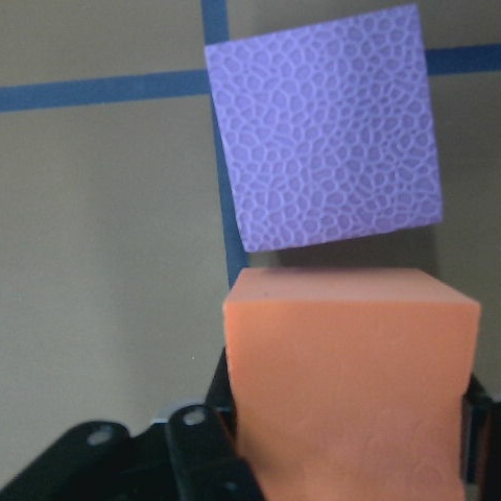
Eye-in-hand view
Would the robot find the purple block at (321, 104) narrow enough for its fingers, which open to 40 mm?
no
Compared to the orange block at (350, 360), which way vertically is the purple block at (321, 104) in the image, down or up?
up
